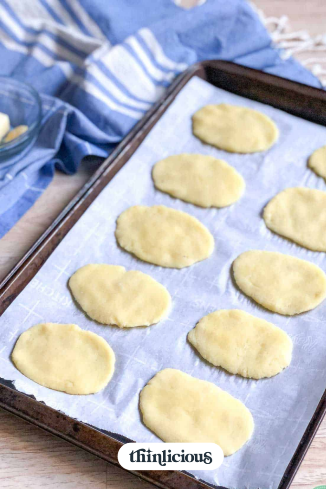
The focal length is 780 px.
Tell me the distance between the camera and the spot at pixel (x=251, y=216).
Estimated at 22.7 inches.

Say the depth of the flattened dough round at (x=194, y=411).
I'd estimate 18.7 inches.

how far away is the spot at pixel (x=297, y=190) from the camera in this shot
Approximately 23.1 inches.

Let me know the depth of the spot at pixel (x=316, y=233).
Roughly 22.0 inches.

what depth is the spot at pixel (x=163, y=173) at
Estimated at 23.7 inches.

